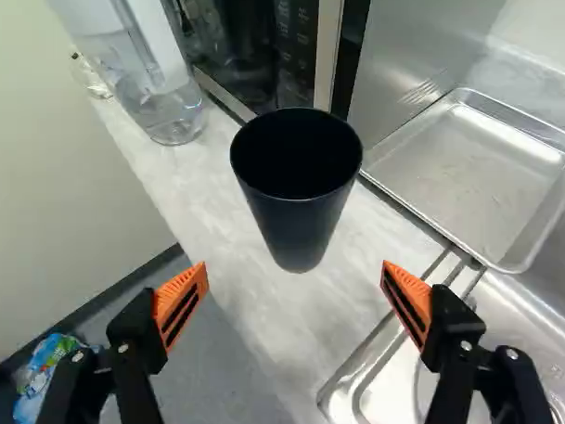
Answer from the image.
distance from camera to the cup @ 298,228?
(a) 0.294 metres
(b) 0.159 metres
b
Guess how far the worktop @ 275,310 is from the lens.
(a) 0.252 metres
(b) 0.140 metres
(c) 0.814 metres
(d) 0.453 metres
a
What's the distance between the cup @ 298,228 and the worktop @ 275,310?
(a) 0.304 metres
(b) 0.138 metres
b
